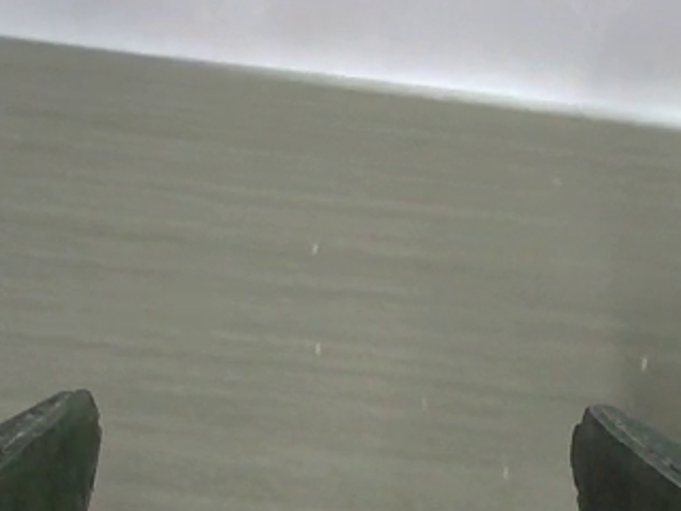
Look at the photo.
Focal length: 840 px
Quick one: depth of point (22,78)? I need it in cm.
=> Around 59 cm.
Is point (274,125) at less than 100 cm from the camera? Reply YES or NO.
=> YES
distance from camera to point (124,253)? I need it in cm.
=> The camera is 50 cm from point (124,253).
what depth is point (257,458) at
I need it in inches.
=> I'd estimate 16 in.
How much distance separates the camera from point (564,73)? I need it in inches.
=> 24 in from the camera.
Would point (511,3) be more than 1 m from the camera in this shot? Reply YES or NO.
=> NO
